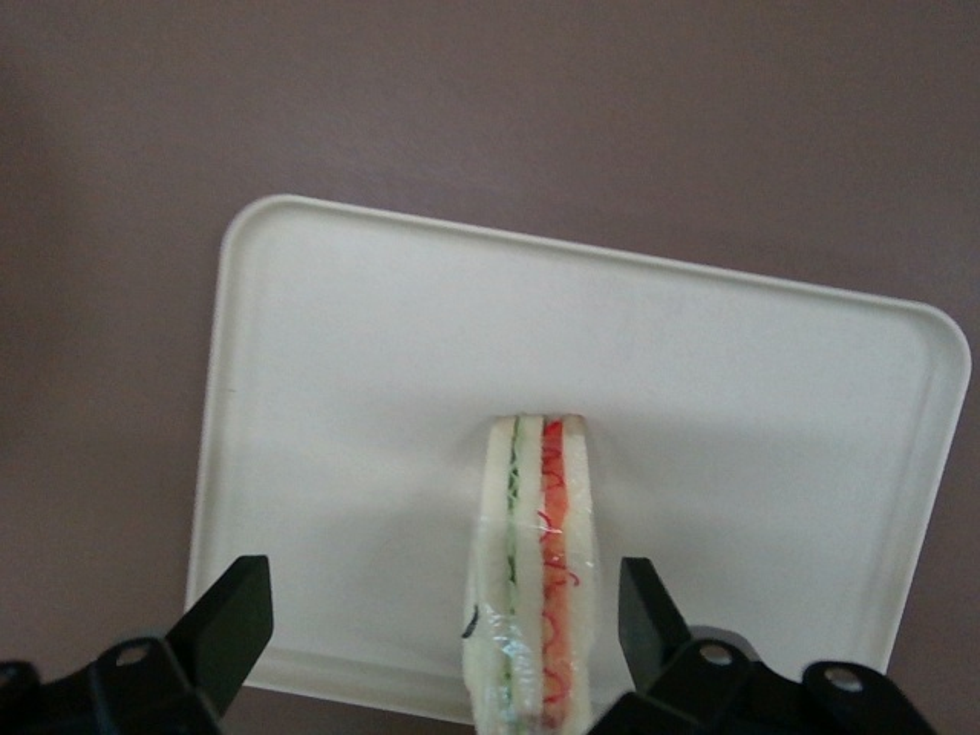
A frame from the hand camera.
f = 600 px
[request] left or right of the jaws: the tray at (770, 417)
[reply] Right
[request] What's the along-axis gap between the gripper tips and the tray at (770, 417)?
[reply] About 5.6 inches
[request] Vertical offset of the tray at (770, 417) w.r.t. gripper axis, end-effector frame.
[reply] 0.3 inches up
